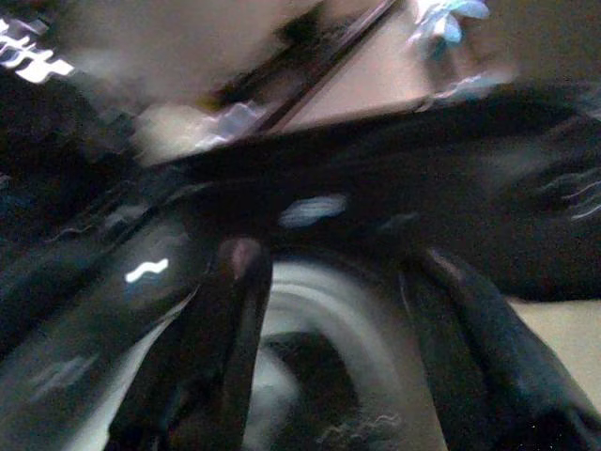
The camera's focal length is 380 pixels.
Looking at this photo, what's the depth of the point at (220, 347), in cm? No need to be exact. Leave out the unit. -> 7
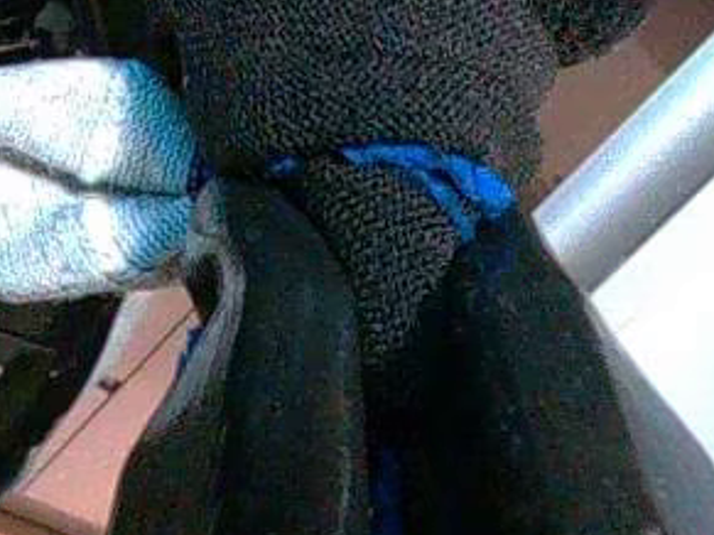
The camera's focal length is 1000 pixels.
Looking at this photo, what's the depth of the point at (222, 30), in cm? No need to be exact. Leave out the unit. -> 9
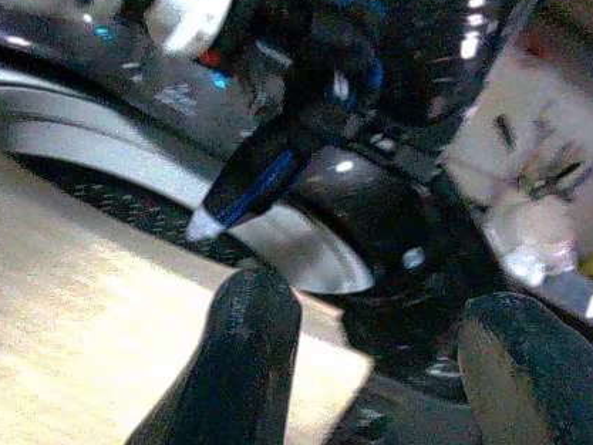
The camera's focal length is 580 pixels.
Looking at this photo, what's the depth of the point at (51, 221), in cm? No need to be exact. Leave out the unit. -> 25
